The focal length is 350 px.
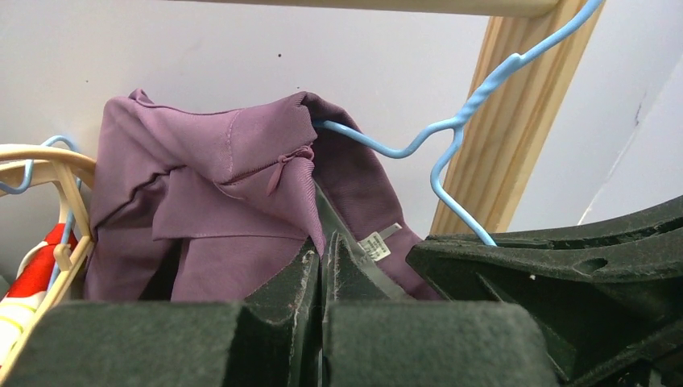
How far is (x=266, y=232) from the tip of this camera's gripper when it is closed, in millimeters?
39

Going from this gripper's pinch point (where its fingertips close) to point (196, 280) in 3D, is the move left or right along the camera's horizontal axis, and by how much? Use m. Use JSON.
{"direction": "left", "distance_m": 0.071}

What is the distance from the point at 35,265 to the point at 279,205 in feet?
0.601

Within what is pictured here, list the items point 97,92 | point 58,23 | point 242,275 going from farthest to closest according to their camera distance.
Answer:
point 97,92 → point 58,23 → point 242,275

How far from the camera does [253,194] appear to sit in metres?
0.160

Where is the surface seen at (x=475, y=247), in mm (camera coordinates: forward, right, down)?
(150, 57, 22)

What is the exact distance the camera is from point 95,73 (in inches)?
9.16

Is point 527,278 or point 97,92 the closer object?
point 527,278

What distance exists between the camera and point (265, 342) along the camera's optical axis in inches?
1.70

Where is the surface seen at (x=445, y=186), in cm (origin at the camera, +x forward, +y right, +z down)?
(23.8, 6.9, -0.7)

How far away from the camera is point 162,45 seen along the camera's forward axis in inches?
9.44

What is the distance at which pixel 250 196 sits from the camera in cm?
16.1

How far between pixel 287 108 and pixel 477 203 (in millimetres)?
133

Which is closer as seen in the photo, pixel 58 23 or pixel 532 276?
pixel 532 276

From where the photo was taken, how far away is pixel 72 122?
0.242m

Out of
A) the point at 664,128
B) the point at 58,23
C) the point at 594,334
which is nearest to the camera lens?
the point at 594,334

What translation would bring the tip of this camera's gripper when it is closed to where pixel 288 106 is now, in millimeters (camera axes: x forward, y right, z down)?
(8, -18, -60)

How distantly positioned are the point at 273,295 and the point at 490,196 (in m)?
0.166

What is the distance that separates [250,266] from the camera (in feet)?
0.572

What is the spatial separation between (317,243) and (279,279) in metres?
0.035

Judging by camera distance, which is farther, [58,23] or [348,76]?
[348,76]

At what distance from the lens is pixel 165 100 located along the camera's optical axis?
0.260m

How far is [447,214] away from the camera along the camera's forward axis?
0.803ft

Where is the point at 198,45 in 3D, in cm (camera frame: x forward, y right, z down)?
(24.9, -10.5, -10.9)

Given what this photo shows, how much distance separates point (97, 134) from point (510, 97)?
0.910 ft

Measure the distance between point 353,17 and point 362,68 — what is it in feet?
0.144

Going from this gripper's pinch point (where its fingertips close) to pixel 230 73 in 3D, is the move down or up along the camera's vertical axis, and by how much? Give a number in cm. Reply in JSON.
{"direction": "up", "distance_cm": 11.5}
